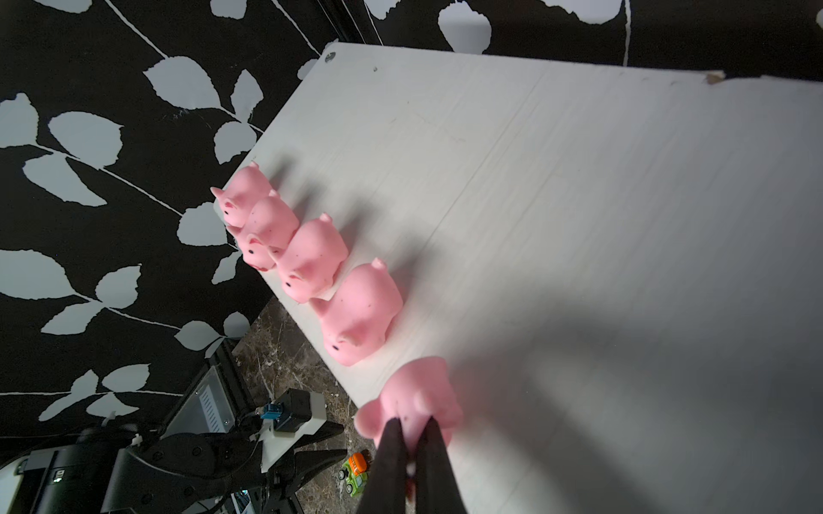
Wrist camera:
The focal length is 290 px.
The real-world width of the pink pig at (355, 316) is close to 3.8 centimetres.
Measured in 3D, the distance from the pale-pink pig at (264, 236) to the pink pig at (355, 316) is 9.9 centimetres.
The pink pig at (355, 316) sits 12.7 centimetres from the camera.
